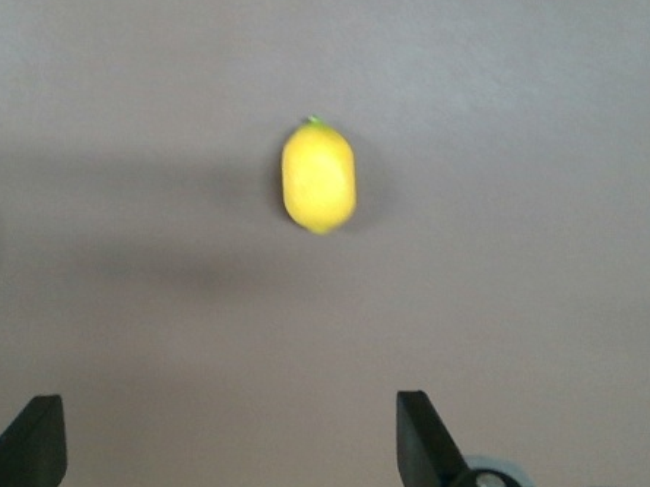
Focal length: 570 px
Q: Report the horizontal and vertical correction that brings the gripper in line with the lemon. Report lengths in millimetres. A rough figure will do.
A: Right: 51 millimeters; up: 41 millimeters.
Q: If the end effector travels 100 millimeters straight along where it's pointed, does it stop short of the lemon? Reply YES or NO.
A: YES.
